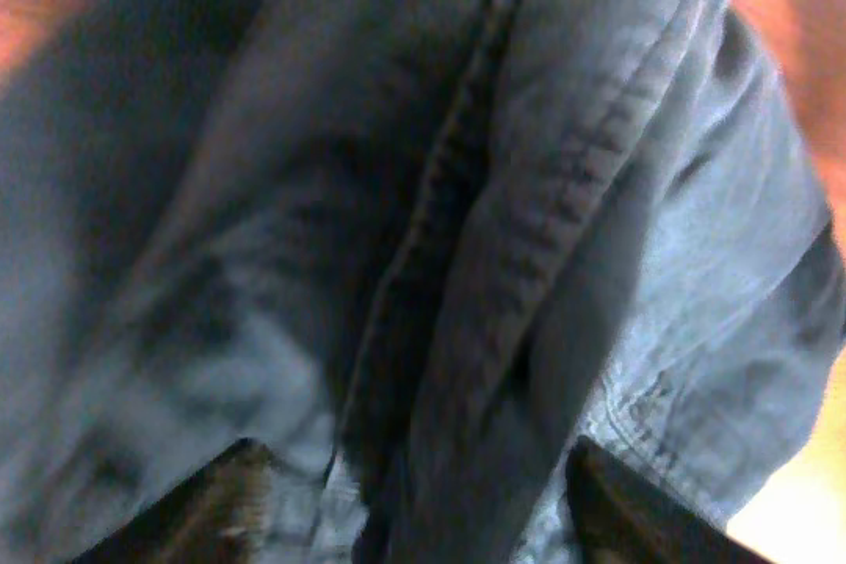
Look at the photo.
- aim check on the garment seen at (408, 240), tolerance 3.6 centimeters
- Yep
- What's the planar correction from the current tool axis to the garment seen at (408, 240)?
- Left 0.1 centimeters, up 2.3 centimeters
